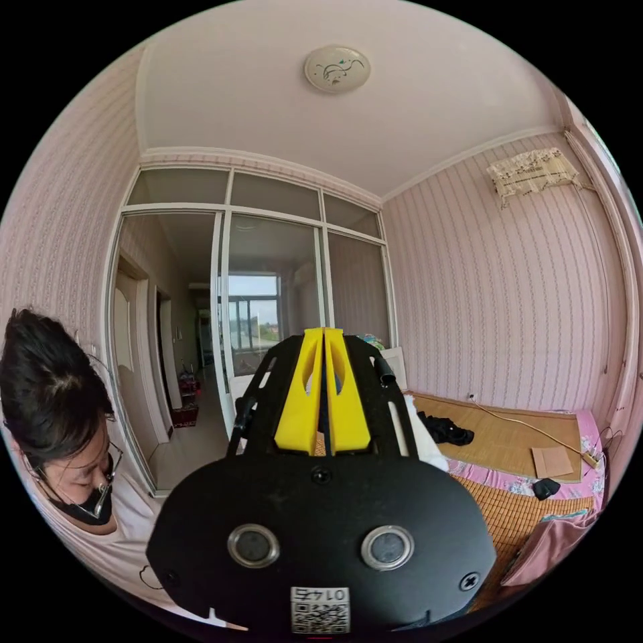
Depth of point (272,433) from the viewer?
0.06 m

Tell me the distance from the camera to point (396,463).
0.04 m

Is point (373,430) in excess of 0.08 m from the lens?
no

Is point (371,485) at less than 0.022 m from the camera?
no

From where this photo was taken, how far away is point (353,399)?
0.07 m

How far off is point (386,447) from whoever took this picture?
0.05 m

Tell me how far into the scene point (380,406) sits, measured from the camera.
0.07 m

